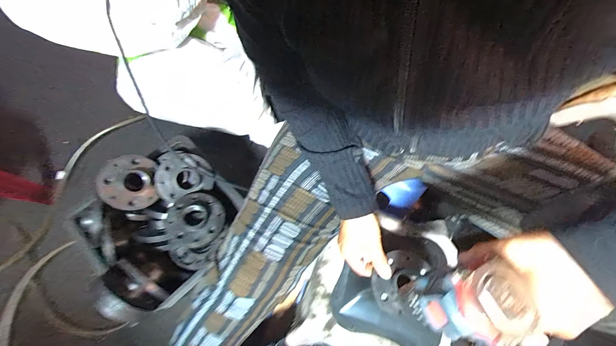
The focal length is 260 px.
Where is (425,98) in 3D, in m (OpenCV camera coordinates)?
(0.089, -0.056, 0.196)

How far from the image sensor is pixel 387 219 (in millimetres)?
507

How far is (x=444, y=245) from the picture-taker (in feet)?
1.59

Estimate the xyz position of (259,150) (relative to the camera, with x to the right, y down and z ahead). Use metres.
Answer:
(-0.154, -0.070, 0.826)

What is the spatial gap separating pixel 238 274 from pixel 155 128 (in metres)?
0.85

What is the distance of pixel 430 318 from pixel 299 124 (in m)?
0.28

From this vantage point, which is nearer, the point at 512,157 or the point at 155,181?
the point at 512,157

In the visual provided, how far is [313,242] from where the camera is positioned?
39.8 centimetres

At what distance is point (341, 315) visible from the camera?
44.1 cm

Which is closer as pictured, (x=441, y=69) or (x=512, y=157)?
(x=441, y=69)

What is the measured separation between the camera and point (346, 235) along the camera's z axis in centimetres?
38.9

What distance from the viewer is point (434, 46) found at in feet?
0.55

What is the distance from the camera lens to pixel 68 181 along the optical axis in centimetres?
78.0

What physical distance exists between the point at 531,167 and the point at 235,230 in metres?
0.46

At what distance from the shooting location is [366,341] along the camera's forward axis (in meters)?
0.43

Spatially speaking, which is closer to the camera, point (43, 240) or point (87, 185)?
point (43, 240)

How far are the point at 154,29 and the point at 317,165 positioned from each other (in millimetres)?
384

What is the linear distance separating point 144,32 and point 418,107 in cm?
47.4

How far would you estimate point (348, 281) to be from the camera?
45.1 cm

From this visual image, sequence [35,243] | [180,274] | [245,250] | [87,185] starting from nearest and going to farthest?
[245,250] < [180,274] < [35,243] < [87,185]

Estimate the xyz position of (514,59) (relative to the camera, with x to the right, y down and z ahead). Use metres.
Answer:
(0.135, -0.074, 0.170)

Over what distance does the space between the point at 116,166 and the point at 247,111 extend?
1.265ft

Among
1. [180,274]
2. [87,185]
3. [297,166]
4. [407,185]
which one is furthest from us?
[87,185]
